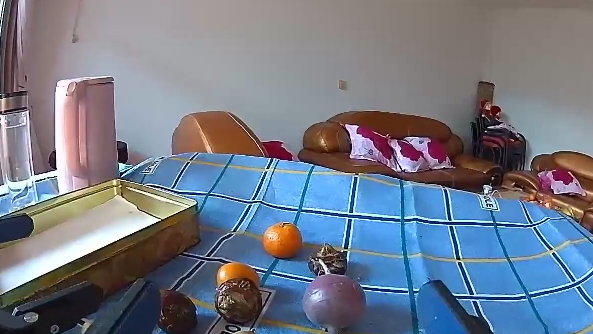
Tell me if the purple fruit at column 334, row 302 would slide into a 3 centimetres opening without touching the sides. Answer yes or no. No.
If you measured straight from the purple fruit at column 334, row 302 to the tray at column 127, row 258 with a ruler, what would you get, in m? I get 0.211 metres.
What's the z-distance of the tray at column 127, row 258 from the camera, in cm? Depth: 28.5 centimetres.
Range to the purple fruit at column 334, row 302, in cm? That's 22.9 centimetres.
